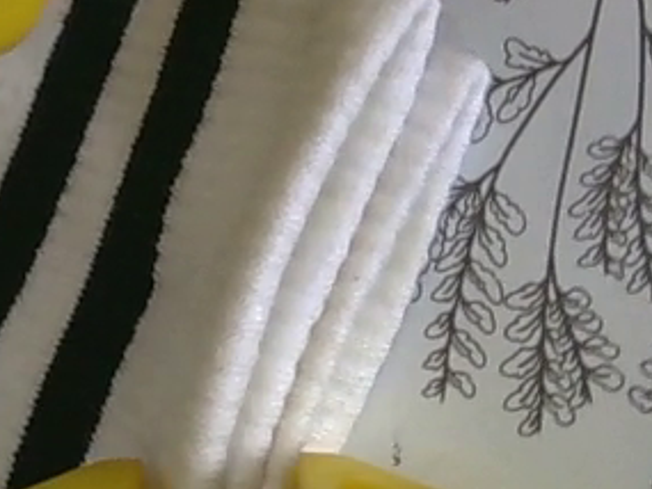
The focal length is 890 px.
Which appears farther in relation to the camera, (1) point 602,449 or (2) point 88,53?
(2) point 88,53

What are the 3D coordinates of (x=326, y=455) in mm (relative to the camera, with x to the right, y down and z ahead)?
(0, 21, 90)

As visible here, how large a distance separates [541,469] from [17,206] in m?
0.071

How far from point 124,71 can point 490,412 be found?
60 millimetres

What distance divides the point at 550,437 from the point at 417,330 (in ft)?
0.056

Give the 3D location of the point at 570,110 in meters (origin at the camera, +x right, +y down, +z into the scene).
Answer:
(0.026, -0.015, 0.101)

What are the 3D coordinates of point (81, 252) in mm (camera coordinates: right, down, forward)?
(-31, 1, 110)

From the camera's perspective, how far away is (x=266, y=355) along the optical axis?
9.4 cm

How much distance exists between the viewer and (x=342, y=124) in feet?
0.312

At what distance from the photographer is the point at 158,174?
10.6 cm

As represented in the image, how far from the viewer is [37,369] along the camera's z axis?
109mm

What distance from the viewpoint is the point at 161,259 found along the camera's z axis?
104 millimetres

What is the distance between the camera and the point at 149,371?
0.100 meters

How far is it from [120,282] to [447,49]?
0.047 metres

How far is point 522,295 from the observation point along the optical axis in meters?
0.099

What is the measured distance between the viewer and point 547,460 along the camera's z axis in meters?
0.095

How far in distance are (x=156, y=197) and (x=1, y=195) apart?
1.02 inches

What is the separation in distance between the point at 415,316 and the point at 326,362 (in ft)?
0.039

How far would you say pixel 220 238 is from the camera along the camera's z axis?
0.098 m
